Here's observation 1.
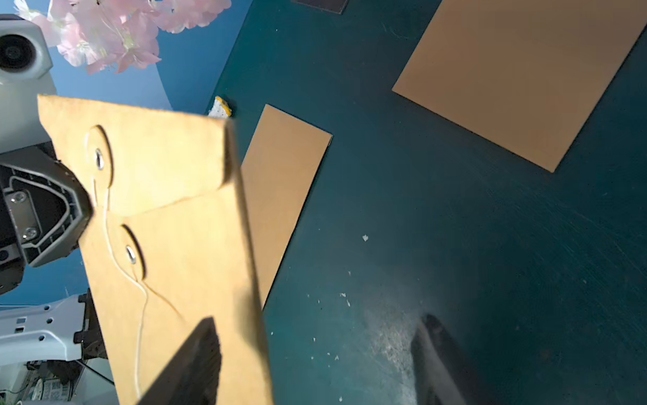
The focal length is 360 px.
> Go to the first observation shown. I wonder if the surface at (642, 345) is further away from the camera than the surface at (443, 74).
No.
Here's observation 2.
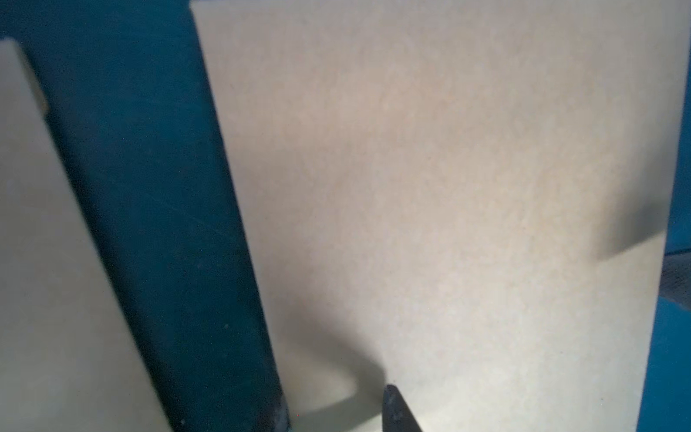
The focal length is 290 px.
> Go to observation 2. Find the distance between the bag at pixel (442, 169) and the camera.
Approximately 9.3 centimetres.
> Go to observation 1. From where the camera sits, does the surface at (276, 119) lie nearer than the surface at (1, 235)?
No.
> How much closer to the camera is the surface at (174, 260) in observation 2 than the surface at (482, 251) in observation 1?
22.5 centimetres.
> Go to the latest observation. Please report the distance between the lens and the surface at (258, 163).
Approximately 7.8 centimetres.
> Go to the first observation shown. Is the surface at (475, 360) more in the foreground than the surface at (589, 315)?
No.
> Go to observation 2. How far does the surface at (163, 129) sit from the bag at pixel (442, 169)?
Approximately 7.8 centimetres.
